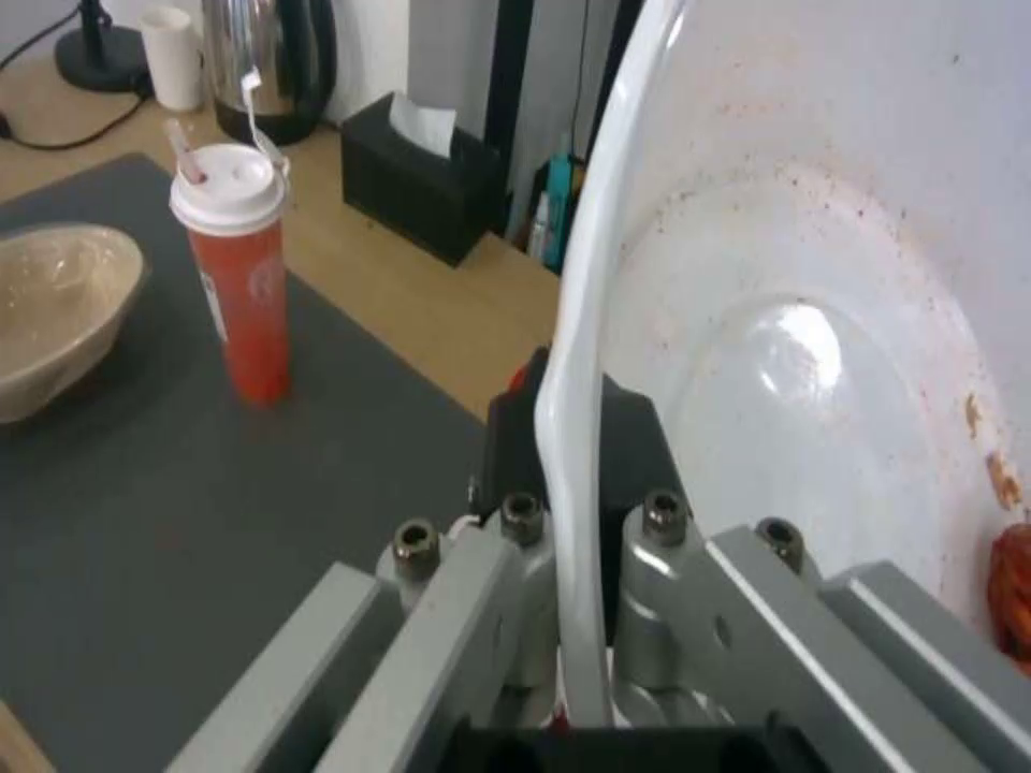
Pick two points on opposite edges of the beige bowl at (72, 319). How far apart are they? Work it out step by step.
Physical size ≈ 14.7 cm
Edge pixels: (72, 224), (72, 382)
Apparent size = 382 - 224 = 158 px
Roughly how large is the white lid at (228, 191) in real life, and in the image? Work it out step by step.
Physical size ≈ 8.1 cm
Edge pixels: (224, 236), (233, 144)
Apparent size = sqrt((233 - 224)^2 + (236 - 144)^2) = 92 px
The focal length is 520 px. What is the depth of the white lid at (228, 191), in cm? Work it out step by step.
Depth = focal length * physical size / apparent size = 520 * 8.1 / 92 = 45.8 cm
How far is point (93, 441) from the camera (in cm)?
49.6
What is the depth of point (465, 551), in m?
0.082
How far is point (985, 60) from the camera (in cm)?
15.6
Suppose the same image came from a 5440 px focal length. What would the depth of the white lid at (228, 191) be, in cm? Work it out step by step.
Depth = focal length * physical size / apparent size = 5440 * 8.1 / 92 = 479.0 cm
